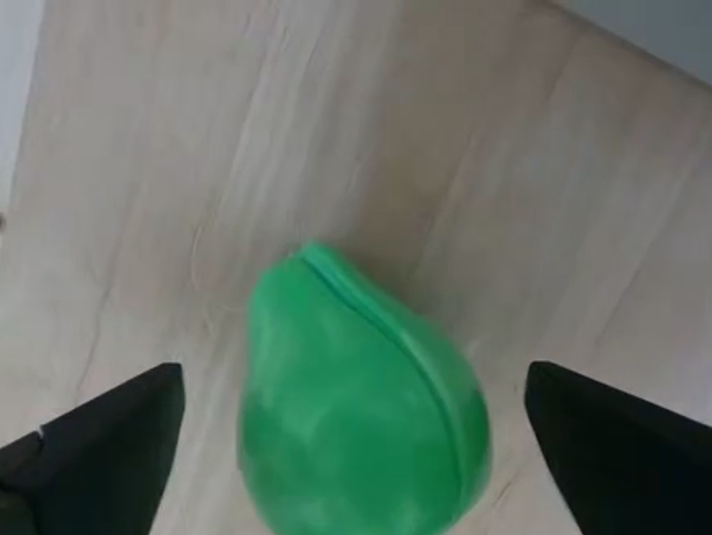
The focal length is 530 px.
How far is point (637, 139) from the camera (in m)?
0.11
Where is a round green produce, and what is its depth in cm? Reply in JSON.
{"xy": [367, 433], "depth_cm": 8.8}
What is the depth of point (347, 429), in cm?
8.9
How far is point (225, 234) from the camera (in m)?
0.12
